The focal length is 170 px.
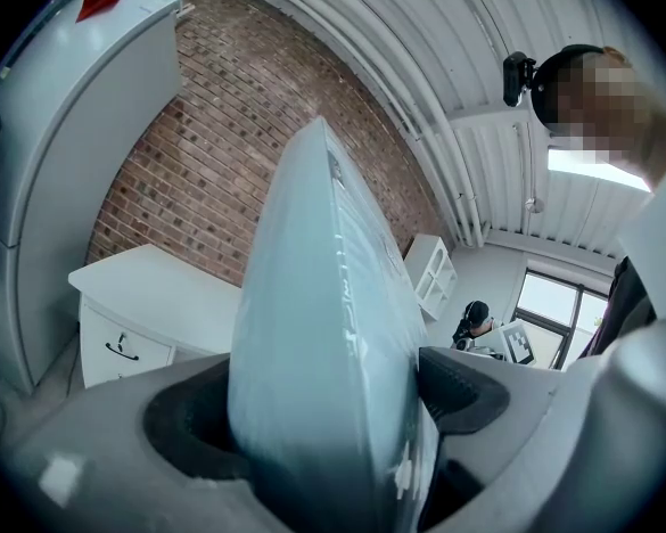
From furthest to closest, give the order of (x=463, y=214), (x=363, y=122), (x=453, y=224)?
(x=453, y=224) > (x=463, y=214) > (x=363, y=122)

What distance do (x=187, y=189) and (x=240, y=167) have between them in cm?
29.9

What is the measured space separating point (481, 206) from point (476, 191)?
48.0 cm

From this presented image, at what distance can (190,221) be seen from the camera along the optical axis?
718 mm

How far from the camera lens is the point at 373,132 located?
46.18 inches

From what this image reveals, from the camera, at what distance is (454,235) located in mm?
2371

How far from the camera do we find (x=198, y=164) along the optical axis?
0.664 metres

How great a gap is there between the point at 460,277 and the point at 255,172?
108.09 inches

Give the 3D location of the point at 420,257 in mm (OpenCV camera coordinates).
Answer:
(841, -84, 1547)

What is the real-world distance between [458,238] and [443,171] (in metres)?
1.418

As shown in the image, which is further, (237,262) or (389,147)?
(389,147)

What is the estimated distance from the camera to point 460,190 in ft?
5.148

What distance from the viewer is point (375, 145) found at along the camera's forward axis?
47.67 inches

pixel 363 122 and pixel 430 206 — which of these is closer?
pixel 363 122

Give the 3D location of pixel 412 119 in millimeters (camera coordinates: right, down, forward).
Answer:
(689, -1284, 1148)

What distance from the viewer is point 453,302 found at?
2079mm

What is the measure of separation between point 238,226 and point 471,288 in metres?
2.759

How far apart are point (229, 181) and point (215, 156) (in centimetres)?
15.4

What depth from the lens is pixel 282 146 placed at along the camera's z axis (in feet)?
2.849

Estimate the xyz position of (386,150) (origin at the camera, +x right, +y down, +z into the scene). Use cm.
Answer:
(45.7, -99.3, 128.5)

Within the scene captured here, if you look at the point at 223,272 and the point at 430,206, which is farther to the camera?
the point at 430,206

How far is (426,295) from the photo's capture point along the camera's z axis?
1598 mm

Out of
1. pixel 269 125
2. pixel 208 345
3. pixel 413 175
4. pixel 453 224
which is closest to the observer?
pixel 208 345
